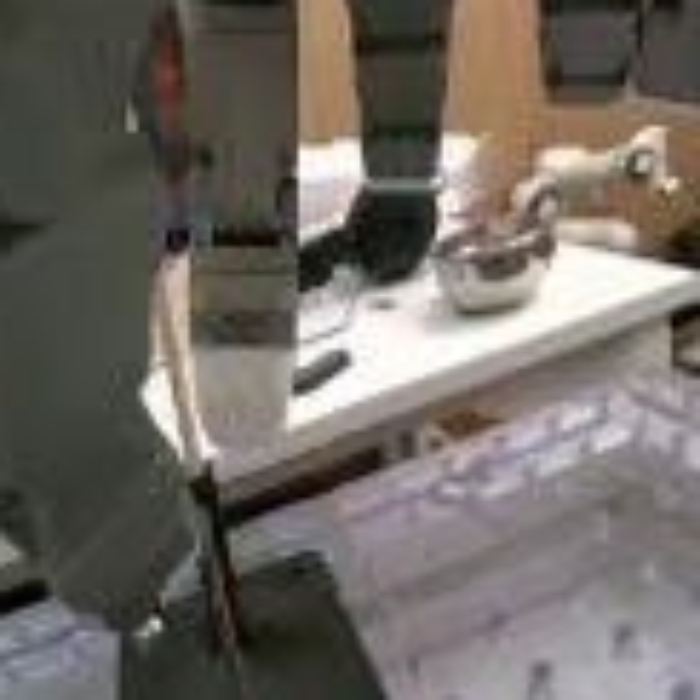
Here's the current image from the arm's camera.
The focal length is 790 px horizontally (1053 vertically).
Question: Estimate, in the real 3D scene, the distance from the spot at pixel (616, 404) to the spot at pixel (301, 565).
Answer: Somewhere around 15.3 cm.

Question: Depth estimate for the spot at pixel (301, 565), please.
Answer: Somewhere near 26.1 cm.

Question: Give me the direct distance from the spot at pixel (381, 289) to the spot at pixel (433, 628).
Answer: 67.6 cm

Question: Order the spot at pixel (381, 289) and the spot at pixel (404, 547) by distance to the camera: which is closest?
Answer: The spot at pixel (404, 547) is closer to the camera.

